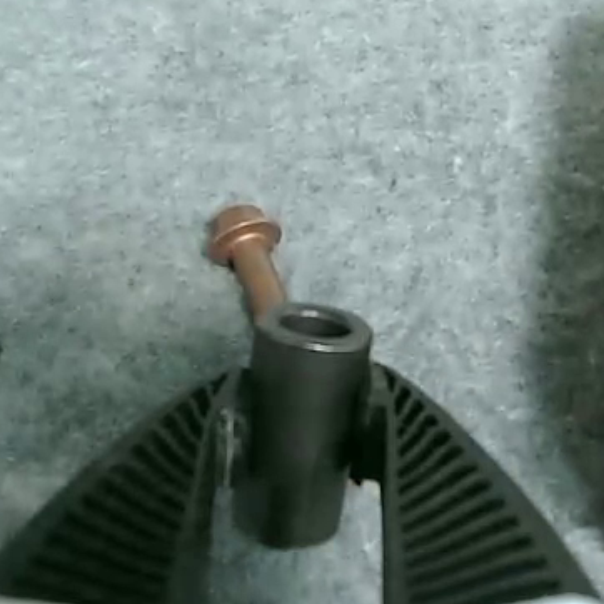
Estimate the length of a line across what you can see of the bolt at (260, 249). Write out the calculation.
Actual span: about 1.7 cm
Edge pixels: (233, 270), (281, 234)
Span in pixels = sqrt((281 - 233)^2 + (270 - 234)^2) = 60 px
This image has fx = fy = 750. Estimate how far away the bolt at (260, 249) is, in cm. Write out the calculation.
Depth = focal length * actual span / span in pixels = 750 * 1.7 / 60 = 21.2 cm
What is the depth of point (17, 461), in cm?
18.2
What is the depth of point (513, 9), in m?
0.253
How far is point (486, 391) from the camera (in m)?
0.181
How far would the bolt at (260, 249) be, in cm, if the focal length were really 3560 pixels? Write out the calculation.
Depth = focal length * actual span / span in pixels = 3560 * 1.7 / 60 = 100.9 cm
